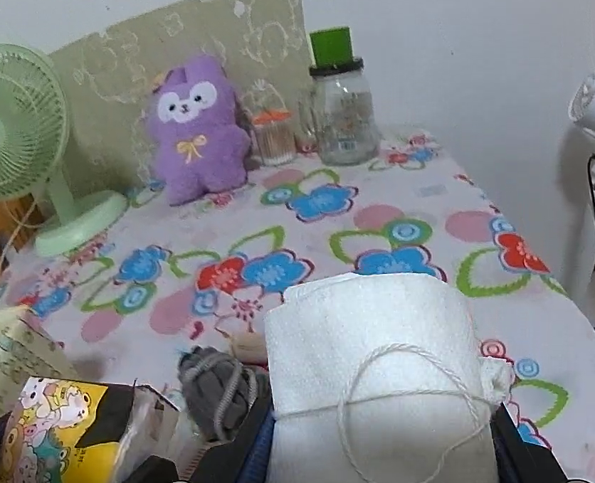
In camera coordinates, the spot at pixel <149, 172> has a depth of 74 cm.
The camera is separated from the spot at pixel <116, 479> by 11 cm.
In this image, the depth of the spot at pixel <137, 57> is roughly 64 cm.
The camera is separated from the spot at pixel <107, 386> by 13 cm.
